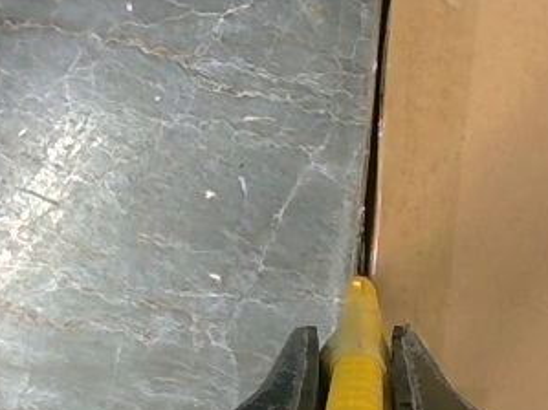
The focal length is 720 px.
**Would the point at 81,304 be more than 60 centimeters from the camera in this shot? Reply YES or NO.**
NO

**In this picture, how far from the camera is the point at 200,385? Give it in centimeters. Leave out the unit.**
22.9

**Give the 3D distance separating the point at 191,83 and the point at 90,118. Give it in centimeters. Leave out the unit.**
3.3

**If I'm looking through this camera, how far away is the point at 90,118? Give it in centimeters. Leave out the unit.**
23.2

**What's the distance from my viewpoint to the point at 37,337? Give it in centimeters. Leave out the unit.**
22.9

